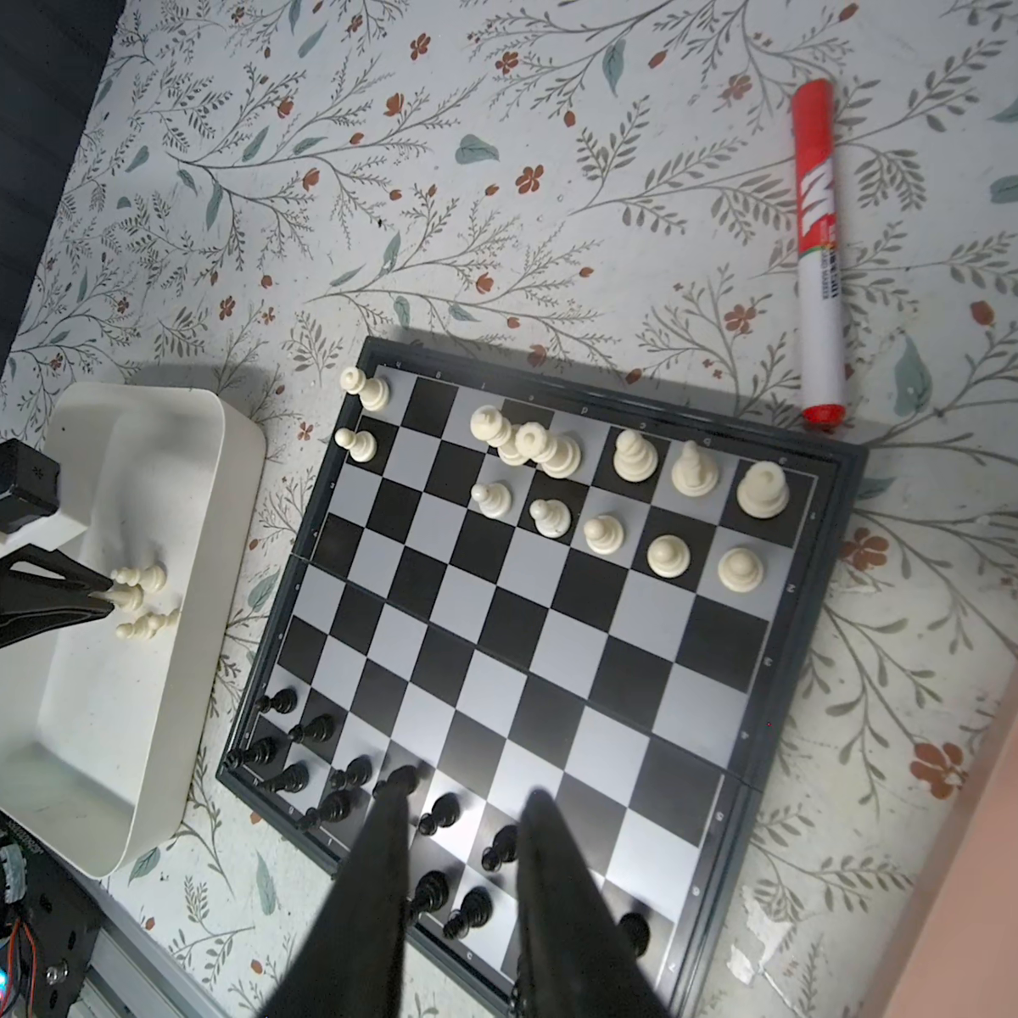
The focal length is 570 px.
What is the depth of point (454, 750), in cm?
26.2
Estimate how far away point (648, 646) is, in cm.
23.3
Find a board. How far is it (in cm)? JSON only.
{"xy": [502, 659], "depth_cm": 25.9}
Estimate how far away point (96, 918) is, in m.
0.366
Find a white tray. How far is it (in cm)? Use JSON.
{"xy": [89, 705], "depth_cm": 40.7}
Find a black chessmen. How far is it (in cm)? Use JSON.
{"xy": [473, 914], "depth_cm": 23.7}
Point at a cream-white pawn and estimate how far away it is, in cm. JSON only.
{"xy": [666, 553], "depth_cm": 22.7}
